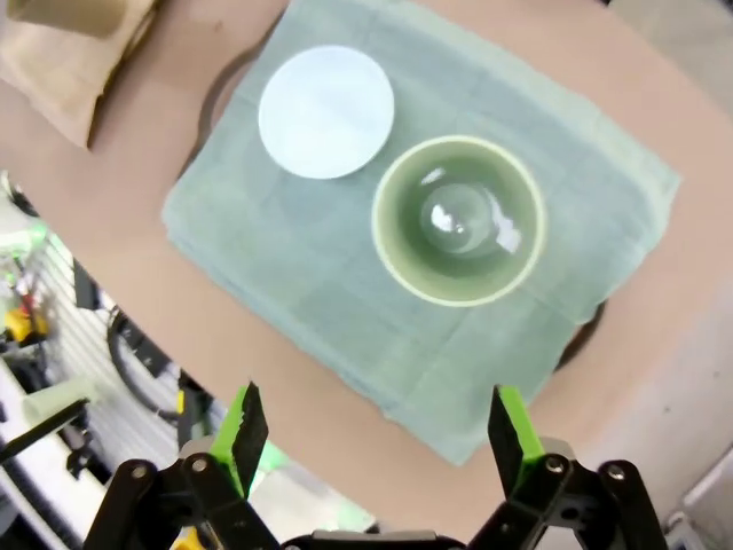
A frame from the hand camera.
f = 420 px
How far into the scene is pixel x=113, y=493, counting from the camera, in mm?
Somewhere near 77 mm.
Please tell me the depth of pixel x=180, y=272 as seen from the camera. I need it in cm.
Looks like 43.4 cm.
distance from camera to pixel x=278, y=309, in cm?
It's 39.0 cm away.
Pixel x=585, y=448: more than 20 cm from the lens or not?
yes
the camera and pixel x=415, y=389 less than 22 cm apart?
no
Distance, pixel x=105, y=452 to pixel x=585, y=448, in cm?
Estimated: 90.3 cm.
